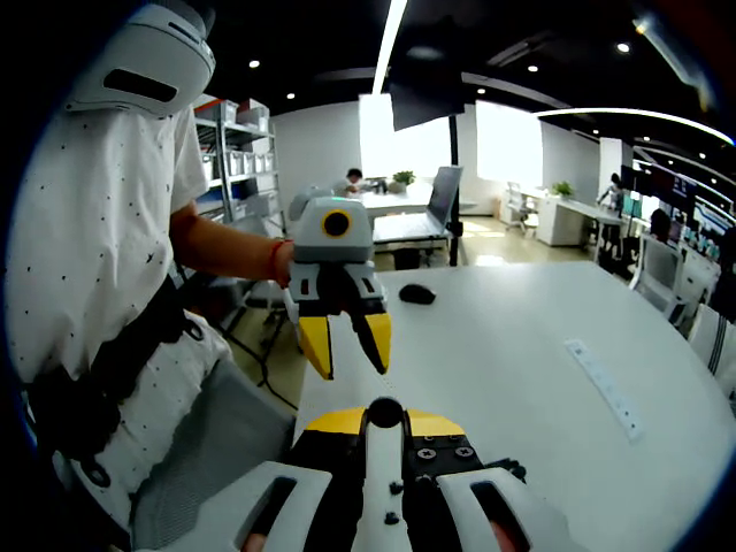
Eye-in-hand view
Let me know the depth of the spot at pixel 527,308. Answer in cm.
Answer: About 57.7cm.
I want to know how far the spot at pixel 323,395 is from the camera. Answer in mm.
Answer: About 398mm.
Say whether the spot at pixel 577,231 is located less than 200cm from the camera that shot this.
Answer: No.
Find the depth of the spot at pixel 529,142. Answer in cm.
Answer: About 361.2cm.
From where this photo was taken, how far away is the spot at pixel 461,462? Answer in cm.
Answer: About 6.3cm.
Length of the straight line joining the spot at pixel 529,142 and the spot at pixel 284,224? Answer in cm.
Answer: About 496.5cm.
